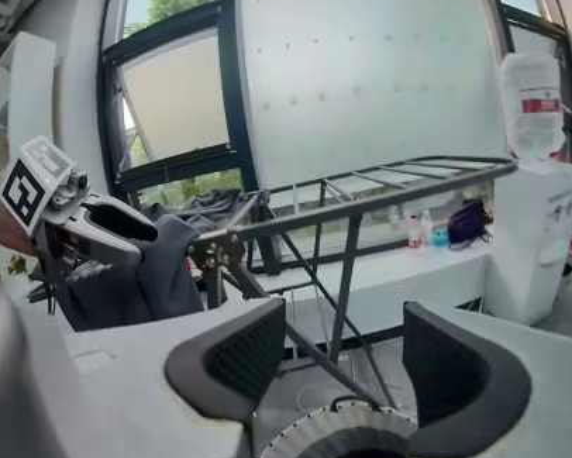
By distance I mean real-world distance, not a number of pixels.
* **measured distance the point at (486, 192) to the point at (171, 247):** 1630 millimeters
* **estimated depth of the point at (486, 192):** 979 millimeters
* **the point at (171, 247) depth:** 334 millimeters
